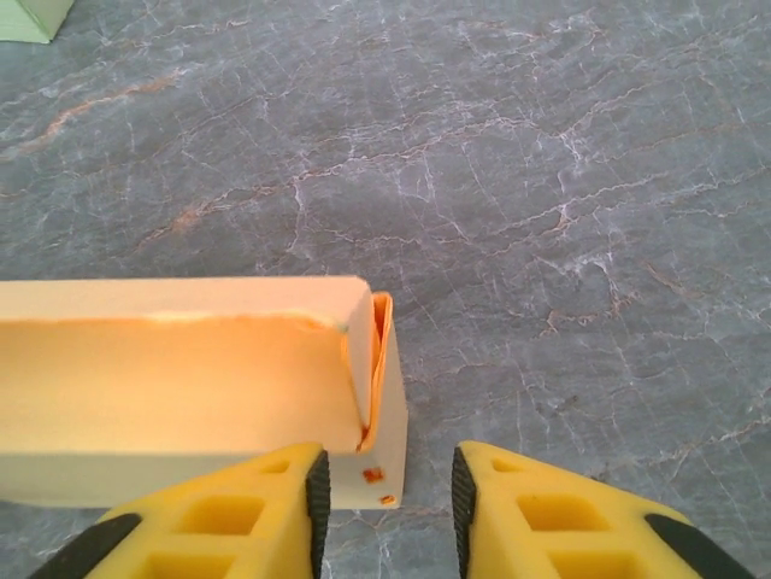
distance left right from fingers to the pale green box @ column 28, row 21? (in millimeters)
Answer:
226 mm left
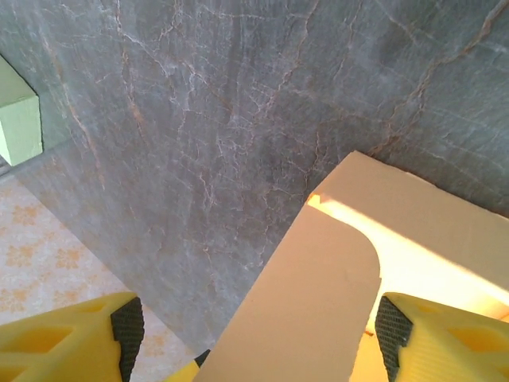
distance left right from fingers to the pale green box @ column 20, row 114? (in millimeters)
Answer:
264 mm left
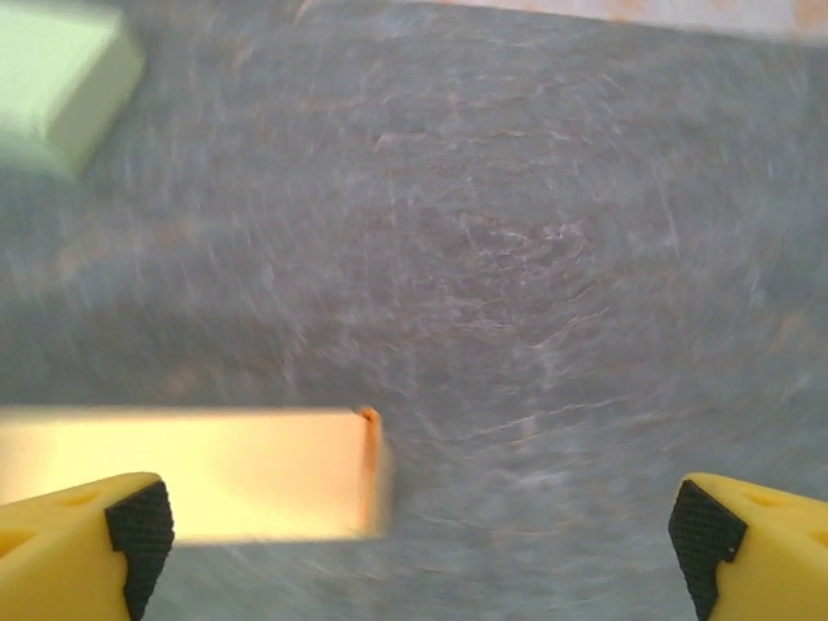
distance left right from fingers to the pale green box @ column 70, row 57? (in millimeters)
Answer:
229 mm left
